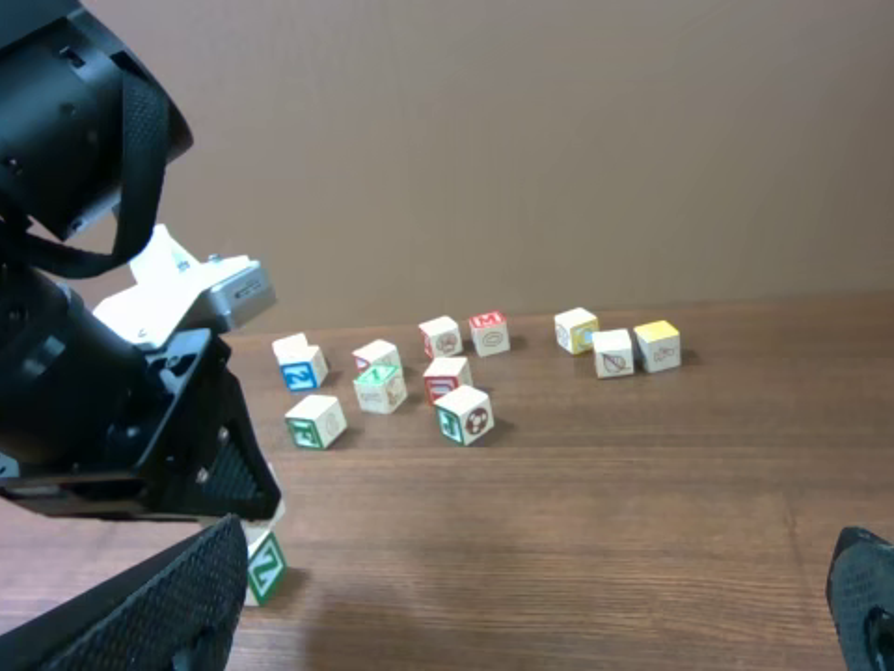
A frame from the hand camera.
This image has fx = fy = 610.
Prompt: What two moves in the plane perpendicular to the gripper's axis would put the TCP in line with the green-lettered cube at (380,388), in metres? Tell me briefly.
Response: You'd move 0.131 m left and 0.175 m down.

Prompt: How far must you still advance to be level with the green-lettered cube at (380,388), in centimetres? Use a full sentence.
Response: Only counting the approach direction, the green-lettered cube at (380,388) is forward of the fingertip plane by 35.8 cm.

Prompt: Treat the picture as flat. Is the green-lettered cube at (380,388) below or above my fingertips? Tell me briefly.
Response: In the picture, the green-lettered cube at (380,388) is above the fingertips.

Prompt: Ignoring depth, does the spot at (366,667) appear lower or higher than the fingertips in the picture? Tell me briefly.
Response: The spot at (366,667) is lower in the picture.

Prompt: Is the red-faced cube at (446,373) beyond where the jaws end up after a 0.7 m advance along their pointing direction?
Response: No.

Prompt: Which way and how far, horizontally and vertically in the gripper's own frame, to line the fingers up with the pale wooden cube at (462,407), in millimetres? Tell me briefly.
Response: Move 57 mm left and 161 mm down.

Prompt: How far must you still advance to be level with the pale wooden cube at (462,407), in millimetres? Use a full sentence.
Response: Along where the gripper points, the separation between its tips and the pale wooden cube at (462,407) is 308 mm.

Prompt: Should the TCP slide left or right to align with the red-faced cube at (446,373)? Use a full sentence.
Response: The red-faced cube at (446,373) is positioned to the gripper's left.

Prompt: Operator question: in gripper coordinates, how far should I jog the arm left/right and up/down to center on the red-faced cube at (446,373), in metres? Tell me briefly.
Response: Move 0.077 m left and 0.161 m down.

